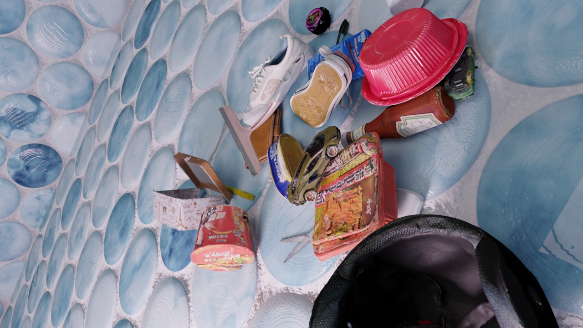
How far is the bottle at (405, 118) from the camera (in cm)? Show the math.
Endpoints: (343, 143), (451, 98)
Physical size ≈ 19.8 cm
Apparent size = √((451 − 343)² + (143 − 98)²) = 117 px
Focal length ≈ 420 px
Depth = focal length × physical size ÷ apparent size = 420 × 19.8 ÷ 117 = 71.1 cm
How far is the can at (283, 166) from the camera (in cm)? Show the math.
Endpoints: (294, 137), (277, 189)
Physical size ≈ 11.3 cm
Apparent size = √((294 − 277)² + (189 − 137)²) = 55 px
Depth = focal length × physical size ÷ apparent size = 420 × 11.3 ÷ 55 = 86.3 cm
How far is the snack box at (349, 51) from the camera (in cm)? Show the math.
Endpoints: (307, 67), (371, 33)
Physical size ≈ 14.9 cm
Apparent size = √((371 − 307)² + (67 − 33)²) = 72 px
Depth = focal length × physical size ÷ apparent size = 420 × 14.9 ÷ 72 = 86.9 cm
